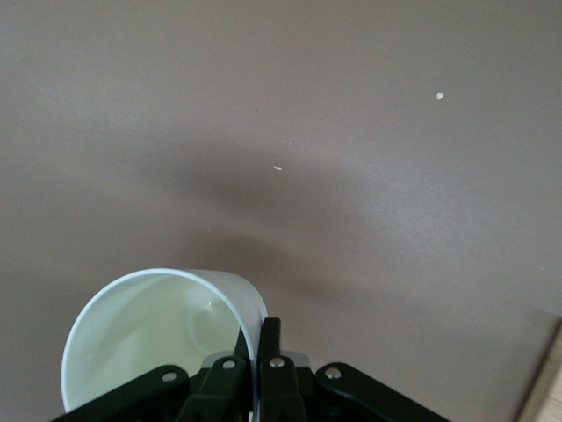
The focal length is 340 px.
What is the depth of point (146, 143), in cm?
27.0
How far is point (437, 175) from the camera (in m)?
0.243
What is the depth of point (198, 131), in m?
0.264
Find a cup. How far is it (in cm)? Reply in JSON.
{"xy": [156, 316], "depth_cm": 18.7}
